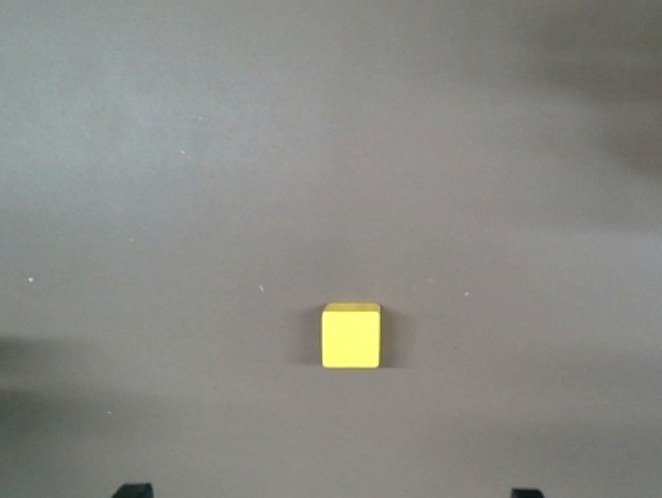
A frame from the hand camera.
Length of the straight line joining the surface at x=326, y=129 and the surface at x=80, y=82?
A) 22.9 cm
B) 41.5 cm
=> A
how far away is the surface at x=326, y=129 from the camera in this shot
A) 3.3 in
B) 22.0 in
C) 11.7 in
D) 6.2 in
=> B
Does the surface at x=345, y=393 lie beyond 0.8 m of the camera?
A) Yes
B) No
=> B
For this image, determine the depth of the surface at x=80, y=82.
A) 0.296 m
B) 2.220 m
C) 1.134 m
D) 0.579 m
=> D
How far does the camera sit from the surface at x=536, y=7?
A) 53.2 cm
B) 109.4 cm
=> A
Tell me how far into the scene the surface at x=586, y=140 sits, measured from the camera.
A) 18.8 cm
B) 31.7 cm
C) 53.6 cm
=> C
